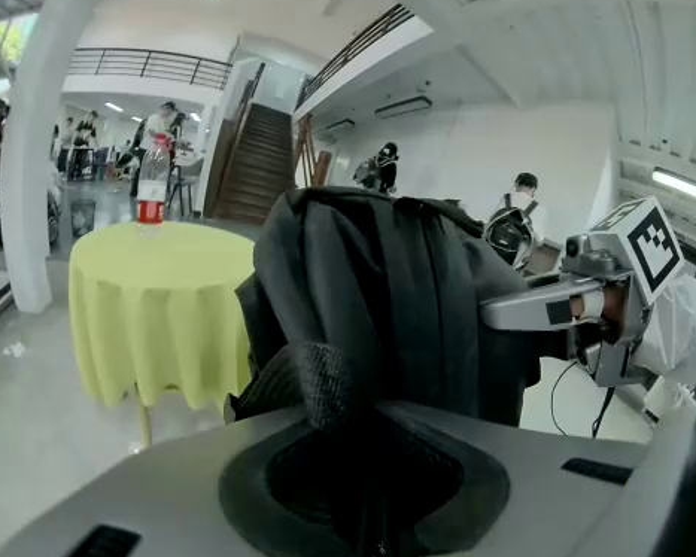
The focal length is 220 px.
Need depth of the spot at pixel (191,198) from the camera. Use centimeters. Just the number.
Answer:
284.4
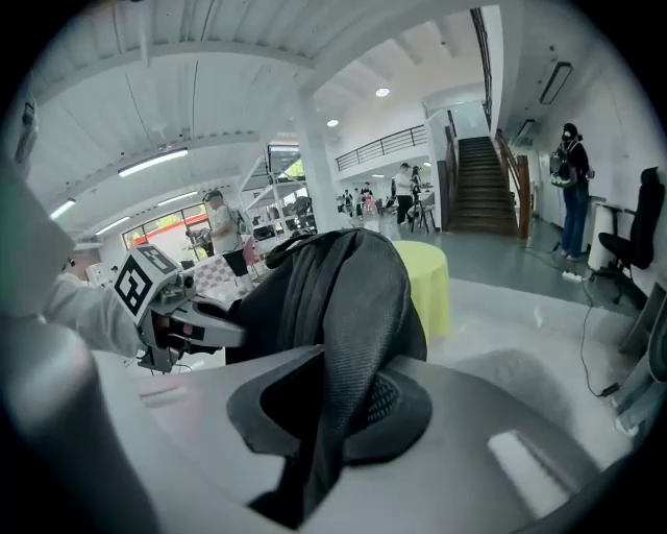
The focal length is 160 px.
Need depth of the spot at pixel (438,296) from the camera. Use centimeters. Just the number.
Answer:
59.3
